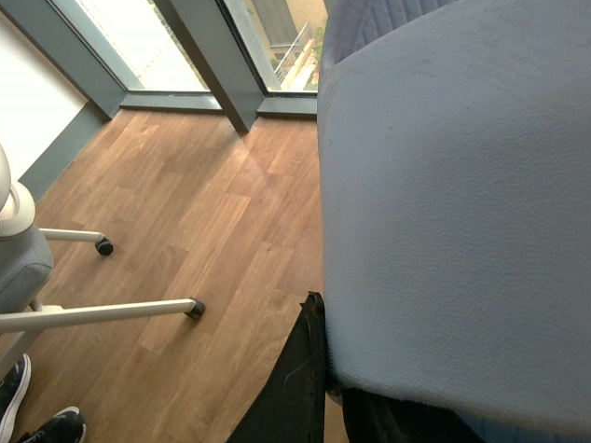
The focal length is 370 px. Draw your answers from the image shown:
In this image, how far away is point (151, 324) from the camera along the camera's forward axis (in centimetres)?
96.2

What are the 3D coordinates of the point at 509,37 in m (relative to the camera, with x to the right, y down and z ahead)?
(0.037, -0.032, 0.064)

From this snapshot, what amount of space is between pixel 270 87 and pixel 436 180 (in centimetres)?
130.7

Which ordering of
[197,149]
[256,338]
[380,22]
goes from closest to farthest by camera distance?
[380,22], [256,338], [197,149]

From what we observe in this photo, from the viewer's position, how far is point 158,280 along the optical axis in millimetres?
1039

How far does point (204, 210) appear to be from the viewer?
113.4 cm

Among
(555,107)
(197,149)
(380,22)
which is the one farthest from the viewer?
(197,149)

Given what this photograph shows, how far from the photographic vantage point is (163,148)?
1.410 m

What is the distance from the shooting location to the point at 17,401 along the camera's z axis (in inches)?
37.92

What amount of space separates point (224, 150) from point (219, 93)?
185mm

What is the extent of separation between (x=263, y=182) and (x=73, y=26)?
1.086m

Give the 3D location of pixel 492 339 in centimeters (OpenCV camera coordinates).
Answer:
(3.2, 1.9, 6.1)

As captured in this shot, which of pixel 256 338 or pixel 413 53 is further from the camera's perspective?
pixel 256 338

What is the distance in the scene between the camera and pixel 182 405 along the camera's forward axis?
807mm

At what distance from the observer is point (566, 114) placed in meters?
0.062

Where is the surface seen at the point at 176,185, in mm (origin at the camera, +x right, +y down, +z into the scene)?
(-401, -122, 1256)

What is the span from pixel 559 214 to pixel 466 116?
0.074 ft

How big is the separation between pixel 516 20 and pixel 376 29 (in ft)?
0.189

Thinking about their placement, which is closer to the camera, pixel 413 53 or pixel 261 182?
pixel 413 53

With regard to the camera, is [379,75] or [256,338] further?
[256,338]

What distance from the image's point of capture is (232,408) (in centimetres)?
76.1

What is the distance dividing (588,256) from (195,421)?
2.847ft

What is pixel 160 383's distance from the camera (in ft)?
2.808
